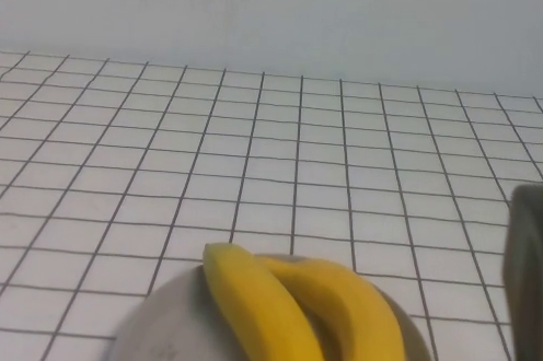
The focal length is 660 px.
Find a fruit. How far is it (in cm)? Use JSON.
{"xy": [269, 323], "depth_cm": 37.4}
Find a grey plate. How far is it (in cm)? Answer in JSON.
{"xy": [176, 325], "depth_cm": 41.8}
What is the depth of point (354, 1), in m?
0.755
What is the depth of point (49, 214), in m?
0.514
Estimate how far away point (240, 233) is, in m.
0.513
